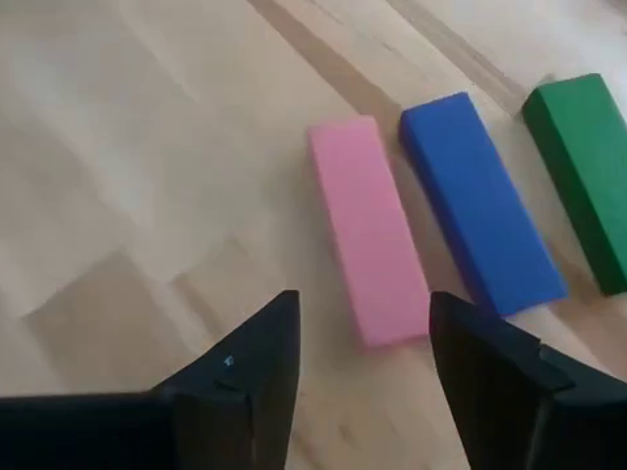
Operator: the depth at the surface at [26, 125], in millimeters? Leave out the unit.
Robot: 158
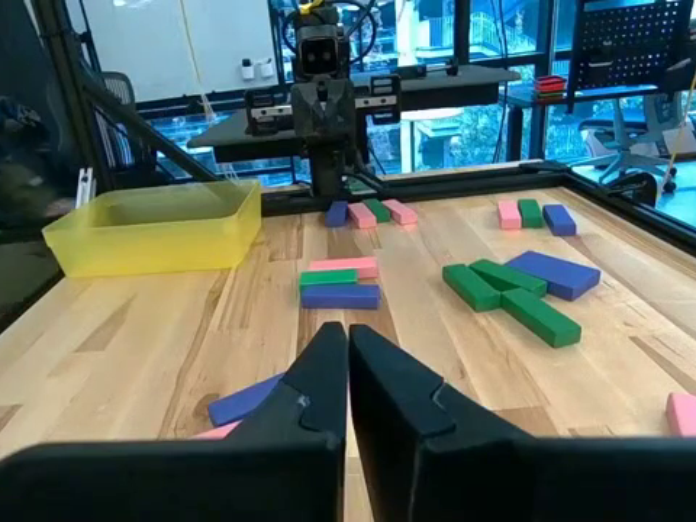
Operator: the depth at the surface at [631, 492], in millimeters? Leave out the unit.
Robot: 40
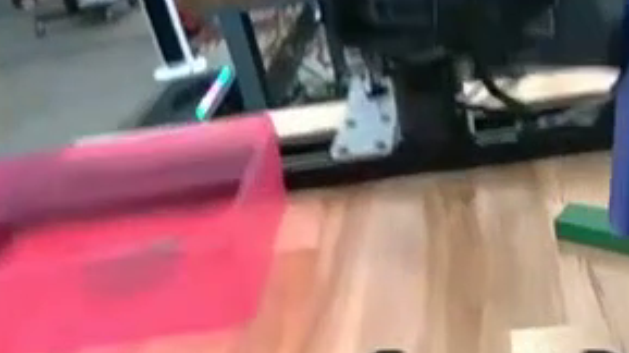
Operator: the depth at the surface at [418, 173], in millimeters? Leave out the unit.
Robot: 580
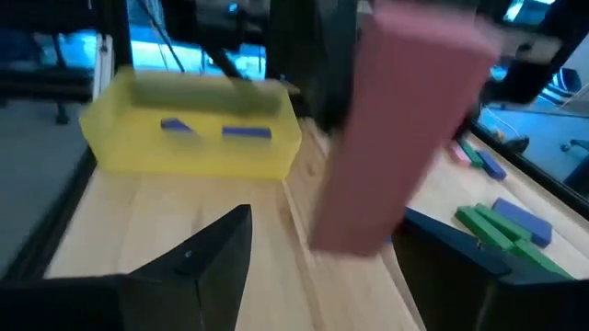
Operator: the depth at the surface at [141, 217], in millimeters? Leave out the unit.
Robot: 311
